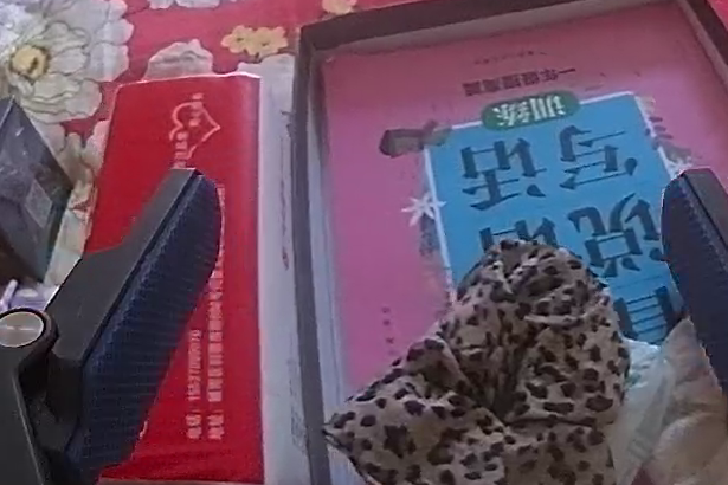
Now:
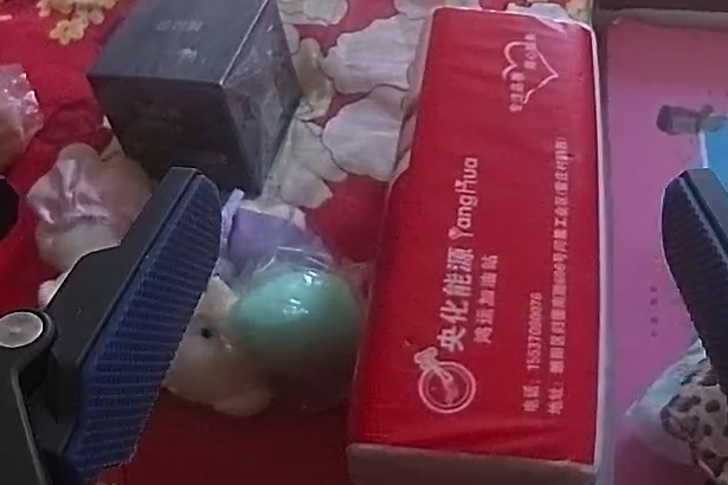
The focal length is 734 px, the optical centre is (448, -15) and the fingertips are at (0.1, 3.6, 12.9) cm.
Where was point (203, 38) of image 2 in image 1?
out of view
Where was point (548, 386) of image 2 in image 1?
[208, 414]
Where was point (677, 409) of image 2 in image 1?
[333, 426]
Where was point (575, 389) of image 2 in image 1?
[236, 415]
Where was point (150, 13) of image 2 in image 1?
out of view
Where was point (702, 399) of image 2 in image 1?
[357, 415]
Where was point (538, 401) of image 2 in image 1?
[200, 428]
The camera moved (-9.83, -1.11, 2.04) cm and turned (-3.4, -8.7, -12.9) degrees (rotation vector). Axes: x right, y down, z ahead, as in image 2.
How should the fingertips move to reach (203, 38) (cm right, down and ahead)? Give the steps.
Match in image 1: out of view, so can't triangulate
Depth ≈ 32.7 cm
Right of the camera ≈ -11.4 cm
Down from the camera ≈ 2.5 cm
From the fingertips = (right, down, depth) − fingertips = (-11.4, 2.5, 32.7) − (0.1, 3.6, 12.9) = (-11.5, -1.1, 19.8) cm
If I closed now, would that point be between the fingertips? no
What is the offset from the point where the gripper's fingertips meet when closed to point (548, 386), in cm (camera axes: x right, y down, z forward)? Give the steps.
Match in image 1: (208, 414)
Lens distortion: too large to triangulate
Depth ≈ 18.5 cm
Right of the camera ≈ 2.9 cm
Down from the camera ≈ 11.4 cm
From the fingertips = (right, down, depth) − fingertips = (2.9, 11.4, 18.5) − (0.1, 3.6, 12.9) = (2.8, 7.8, 5.6) cm
If I closed now, would that point be between the fingertips? no
